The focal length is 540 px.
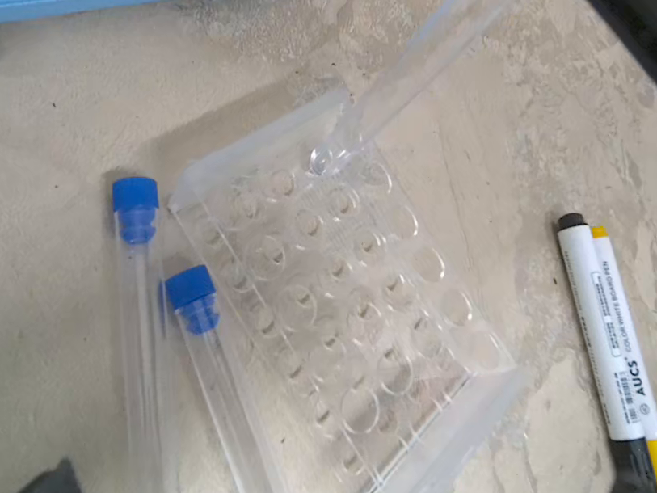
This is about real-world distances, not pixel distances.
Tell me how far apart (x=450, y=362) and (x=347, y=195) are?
83mm

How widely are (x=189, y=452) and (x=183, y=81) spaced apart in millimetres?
134

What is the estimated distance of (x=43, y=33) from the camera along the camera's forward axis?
203mm

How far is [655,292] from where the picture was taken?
12.76 inches

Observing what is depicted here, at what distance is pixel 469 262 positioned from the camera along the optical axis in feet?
0.875

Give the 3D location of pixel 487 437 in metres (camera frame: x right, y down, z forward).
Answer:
(0.070, 0.078, 0.246)

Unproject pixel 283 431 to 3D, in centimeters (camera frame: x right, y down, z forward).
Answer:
(-1.7, 6.3, 20.7)

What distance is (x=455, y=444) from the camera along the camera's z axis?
23.7 centimetres

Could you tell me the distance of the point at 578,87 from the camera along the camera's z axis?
0.346 metres

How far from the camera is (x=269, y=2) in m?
0.254

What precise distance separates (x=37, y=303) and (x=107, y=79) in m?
0.083

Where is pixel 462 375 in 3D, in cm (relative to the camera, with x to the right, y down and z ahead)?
(6.0, 5.3, 24.7)

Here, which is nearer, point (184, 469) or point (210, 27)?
point (184, 469)

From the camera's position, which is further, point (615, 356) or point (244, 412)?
point (615, 356)

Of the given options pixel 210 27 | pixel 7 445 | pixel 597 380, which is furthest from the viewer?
pixel 597 380

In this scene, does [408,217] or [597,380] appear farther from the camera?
[597,380]

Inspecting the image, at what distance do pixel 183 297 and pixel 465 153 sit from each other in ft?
0.542

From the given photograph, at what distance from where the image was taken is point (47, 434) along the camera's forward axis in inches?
6.90

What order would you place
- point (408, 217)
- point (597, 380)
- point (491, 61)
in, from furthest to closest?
point (491, 61)
point (597, 380)
point (408, 217)

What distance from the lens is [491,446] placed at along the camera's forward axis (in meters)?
0.246

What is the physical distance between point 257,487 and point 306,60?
17.2 centimetres

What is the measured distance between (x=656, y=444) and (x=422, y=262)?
0.144 m

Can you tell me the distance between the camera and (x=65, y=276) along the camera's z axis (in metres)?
0.188
